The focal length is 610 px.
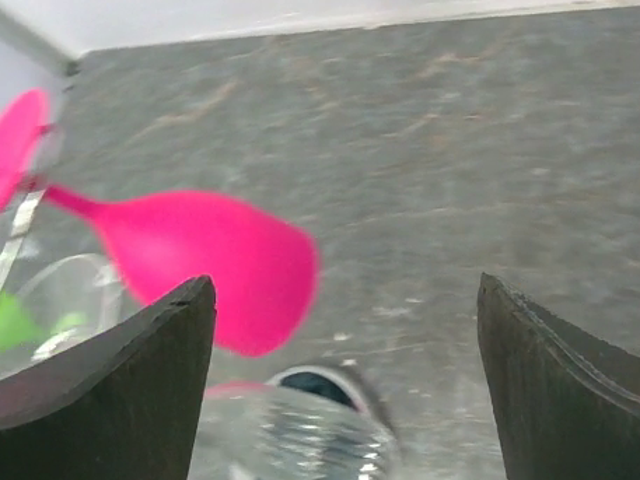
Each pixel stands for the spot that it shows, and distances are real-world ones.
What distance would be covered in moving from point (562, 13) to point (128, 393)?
0.554 m

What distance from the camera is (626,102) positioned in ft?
1.542

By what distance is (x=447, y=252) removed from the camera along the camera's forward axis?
0.507 m

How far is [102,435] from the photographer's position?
8.5cm

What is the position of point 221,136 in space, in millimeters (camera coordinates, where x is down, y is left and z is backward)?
(-121, 113, -708)

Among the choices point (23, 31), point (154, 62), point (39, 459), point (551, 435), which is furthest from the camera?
point (23, 31)

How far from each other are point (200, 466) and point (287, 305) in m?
0.300

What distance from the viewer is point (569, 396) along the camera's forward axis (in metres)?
0.086

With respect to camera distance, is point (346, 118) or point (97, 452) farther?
point (346, 118)

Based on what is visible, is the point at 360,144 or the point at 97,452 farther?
the point at 360,144

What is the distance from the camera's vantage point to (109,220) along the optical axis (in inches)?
11.70

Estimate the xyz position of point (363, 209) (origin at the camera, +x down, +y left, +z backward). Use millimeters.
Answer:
(-29, -42, -568)

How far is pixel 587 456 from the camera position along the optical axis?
3.13 inches

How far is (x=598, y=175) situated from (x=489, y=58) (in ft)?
0.532

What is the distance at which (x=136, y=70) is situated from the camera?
0.850 metres

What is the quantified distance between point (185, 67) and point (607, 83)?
0.526m

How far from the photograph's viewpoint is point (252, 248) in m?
0.319

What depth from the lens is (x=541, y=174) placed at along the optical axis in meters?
0.488

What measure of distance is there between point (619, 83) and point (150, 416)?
1.613 feet

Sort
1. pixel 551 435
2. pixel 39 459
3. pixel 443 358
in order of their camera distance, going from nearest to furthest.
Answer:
pixel 39 459 → pixel 551 435 → pixel 443 358

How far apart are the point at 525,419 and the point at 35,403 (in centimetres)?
7.9

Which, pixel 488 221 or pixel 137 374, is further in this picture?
pixel 488 221

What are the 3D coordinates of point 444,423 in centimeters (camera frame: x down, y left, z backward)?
(13.9, -9.5, -46.0)
